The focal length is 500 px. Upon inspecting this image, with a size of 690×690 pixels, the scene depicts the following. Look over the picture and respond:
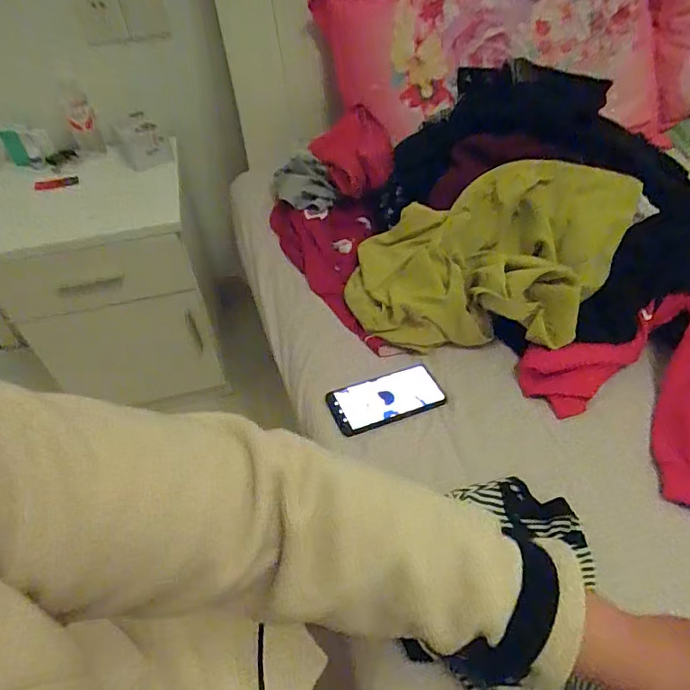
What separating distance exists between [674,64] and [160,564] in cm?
141.2

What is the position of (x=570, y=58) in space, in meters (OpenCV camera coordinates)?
(0.479, -0.606, 1.066)

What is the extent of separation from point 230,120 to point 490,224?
1.936 feet

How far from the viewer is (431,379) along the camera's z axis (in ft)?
2.414

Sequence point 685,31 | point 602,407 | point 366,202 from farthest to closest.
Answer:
point 685,31, point 366,202, point 602,407

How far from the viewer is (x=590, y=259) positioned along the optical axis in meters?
0.753

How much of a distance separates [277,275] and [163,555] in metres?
0.770

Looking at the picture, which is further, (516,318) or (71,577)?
(516,318)

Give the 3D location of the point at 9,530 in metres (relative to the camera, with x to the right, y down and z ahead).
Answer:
(-0.120, 0.067, 0.180)

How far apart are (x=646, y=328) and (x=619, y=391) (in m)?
0.105

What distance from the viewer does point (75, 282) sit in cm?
95.1

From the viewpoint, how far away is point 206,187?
1185mm

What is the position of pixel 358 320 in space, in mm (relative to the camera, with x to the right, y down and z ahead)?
(23, -39, 803)

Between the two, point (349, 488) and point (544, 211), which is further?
point (544, 211)

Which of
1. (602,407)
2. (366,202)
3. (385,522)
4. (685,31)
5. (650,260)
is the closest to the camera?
(385,522)

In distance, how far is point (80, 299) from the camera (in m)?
0.976

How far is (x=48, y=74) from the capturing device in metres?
0.956

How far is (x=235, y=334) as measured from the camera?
4.405ft

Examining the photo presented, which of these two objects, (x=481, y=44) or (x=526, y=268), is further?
(x=481, y=44)

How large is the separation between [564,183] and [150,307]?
2.635 ft

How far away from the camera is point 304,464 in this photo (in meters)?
0.266

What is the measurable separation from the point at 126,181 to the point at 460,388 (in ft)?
2.819

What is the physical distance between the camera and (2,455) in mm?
181
